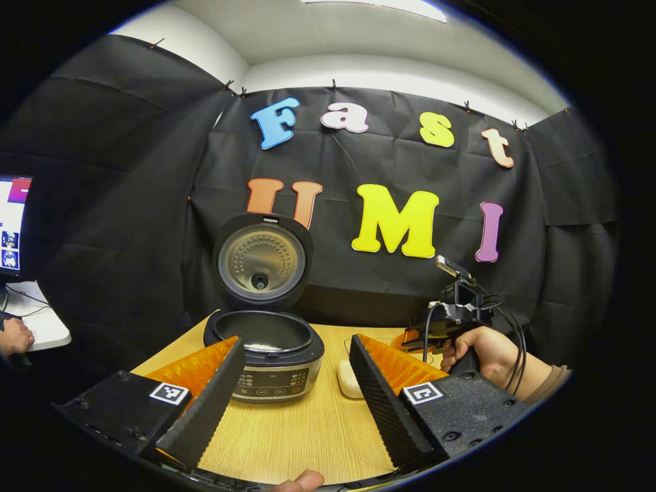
- What's the camera depth reading for the rice cooker at pixel (270, 352)?
1) 28.2 centimeters
2) 56.9 centimeters
- 1
- is point (466, 134) more distant from the lens than point (258, 393)
1) Yes
2) No
- 1
- Has point (220, 186) got more than 200 centimeters of space between it and the camera?
1) Yes
2) No
- 2
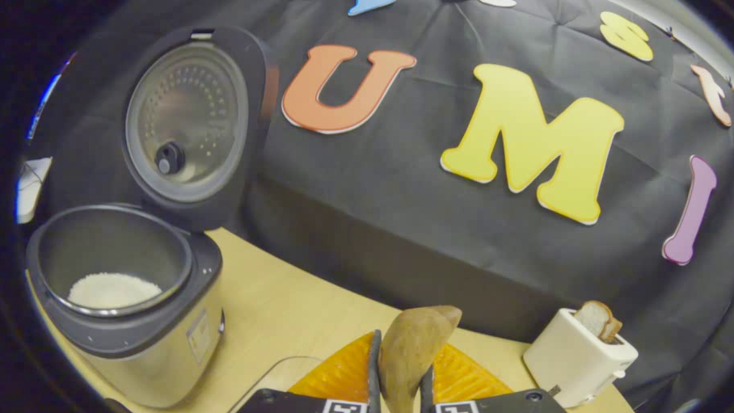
- What's the camera depth reading for the wooden spoon at pixel (411, 355)?
1) 1.3 centimeters
2) 8.3 centimeters
3) 4.5 centimeters
4) 2.4 centimeters
- 2
- is point (576, 275) more distant from the lens than point (306, 154)
1) Yes
2) No
- 2
- Has point (518, 221) got more than 92 centimeters of space between it and the camera?
1) Yes
2) No
- 2
